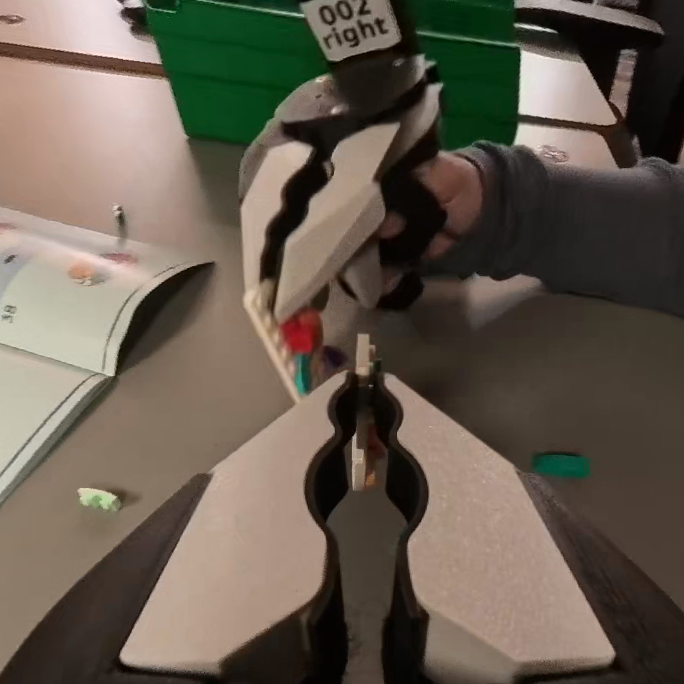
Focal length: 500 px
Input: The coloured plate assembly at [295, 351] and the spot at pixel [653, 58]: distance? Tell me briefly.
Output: About 111.0 cm.
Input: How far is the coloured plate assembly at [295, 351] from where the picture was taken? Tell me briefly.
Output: I'd say 19.3 cm.
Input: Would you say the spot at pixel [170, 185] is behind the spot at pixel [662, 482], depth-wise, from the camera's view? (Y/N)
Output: Y
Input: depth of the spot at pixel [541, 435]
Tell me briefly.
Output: That's 25.3 cm.
